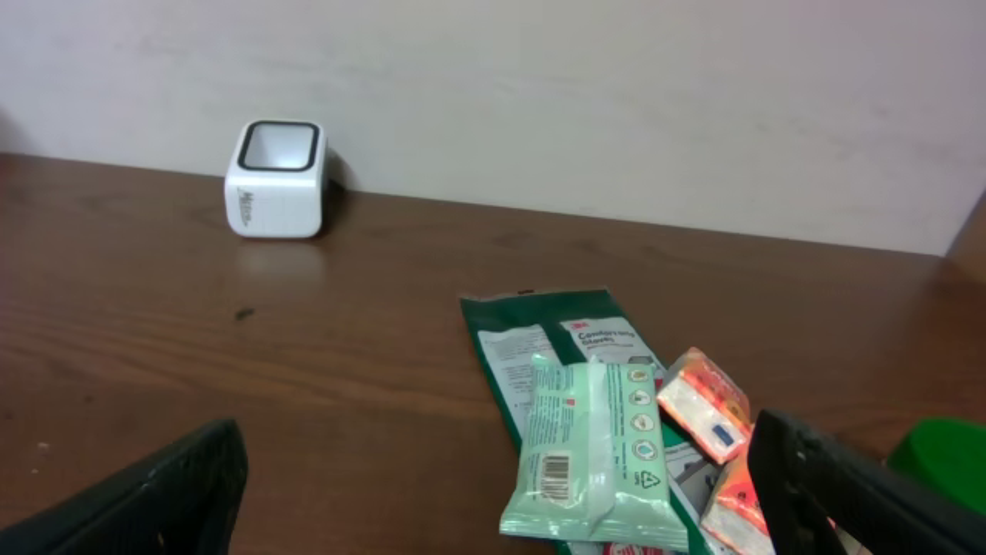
**Question:** Tell me whether the green-capped bottle at x=942, y=454 is left or right of the end effector. Use a full sentence.
**Answer:** The side of the gripper that the green-capped bottle at x=942, y=454 is on is the right.

**Question:** gripper has to go right for the pale green wipes pack at x=593, y=447? True or false?
**Answer:** True.

**Question:** Where's the flat dark green package at x=516, y=347 relative to the claw, left or right? Use a full sentence.
**Answer:** To line up with the flat dark green package at x=516, y=347, the gripper must shift right.

**Question:** Would moving the gripper 4.8 cm in its pointing direction leave it still before the green-capped bottle at x=942, y=454? True or false?
**Answer:** True.

**Question:** How far ahead of the fingertips is the pale green wipes pack at x=593, y=447, measured along the gripper's pointing direction (cm)? Use a full sentence.
**Answer:** The forward distance from the fingertips along the gripper's pointing direction to the pale green wipes pack at x=593, y=447 is 12.9 cm.

**Question:** What distance along the pointing axis separates the jaws from the flat dark green package at x=516, y=347 (cm)? Use a full sentence.
**Answer:** The fingertips would draw even with the flat dark green package at x=516, y=347 after a forward move of 24.3 cm.

